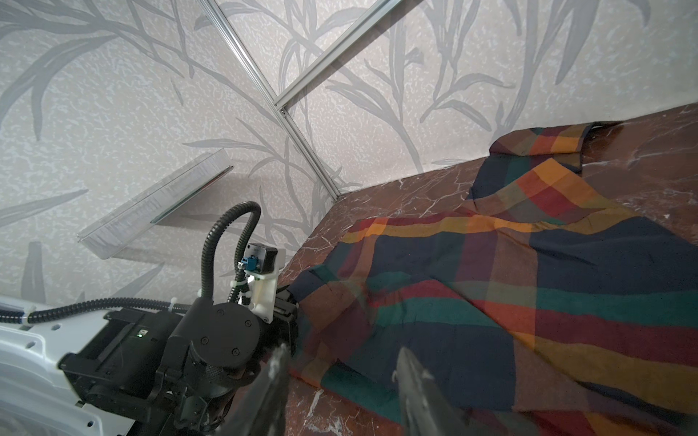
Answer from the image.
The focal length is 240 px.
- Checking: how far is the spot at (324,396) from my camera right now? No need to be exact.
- The camera sees the spot at (324,396) at a depth of 38 centimeters.
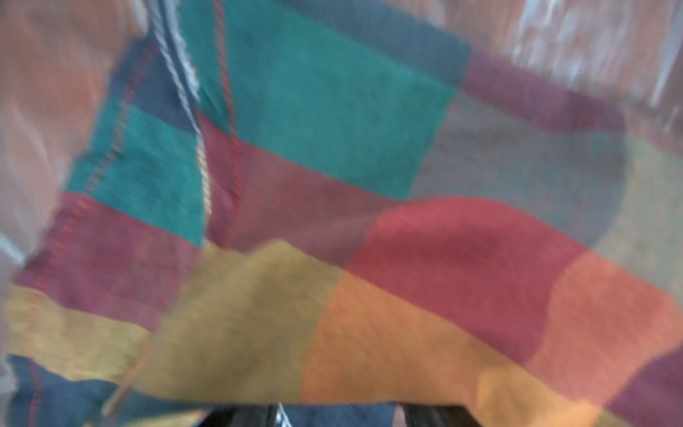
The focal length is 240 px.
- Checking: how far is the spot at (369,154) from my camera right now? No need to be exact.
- The camera sees the spot at (369,154) at a depth of 8 centimeters.
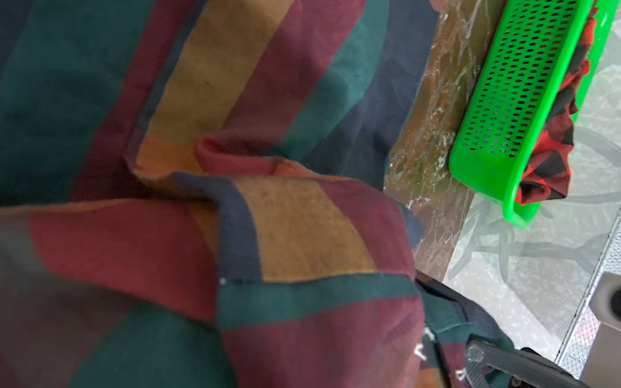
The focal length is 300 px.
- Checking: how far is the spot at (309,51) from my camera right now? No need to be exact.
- The camera sees the spot at (309,51) at a depth of 16 centimeters.
